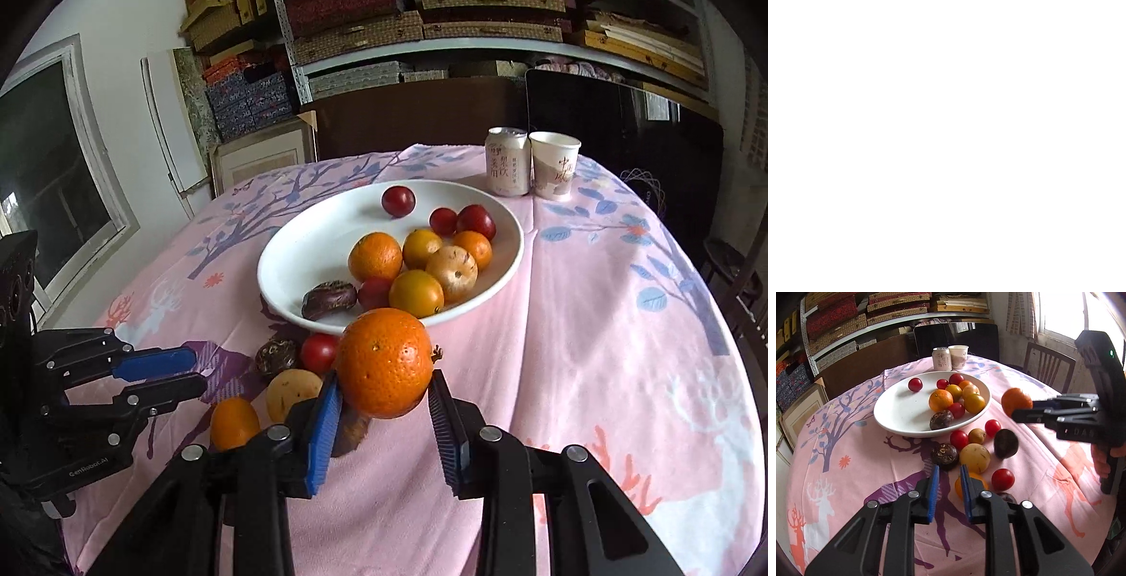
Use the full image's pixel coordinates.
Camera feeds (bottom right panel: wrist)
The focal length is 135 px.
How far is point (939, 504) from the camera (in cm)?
15.8
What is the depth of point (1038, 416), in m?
0.122
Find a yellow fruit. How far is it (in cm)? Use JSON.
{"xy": [974, 458], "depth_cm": 16.9}
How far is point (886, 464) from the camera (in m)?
0.203
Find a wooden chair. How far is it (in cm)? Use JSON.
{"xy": [1049, 366], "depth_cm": 60.7}
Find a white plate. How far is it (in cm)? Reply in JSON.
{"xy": [880, 414], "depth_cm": 25.4}
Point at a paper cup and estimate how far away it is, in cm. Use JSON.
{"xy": [958, 356], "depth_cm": 41.6}
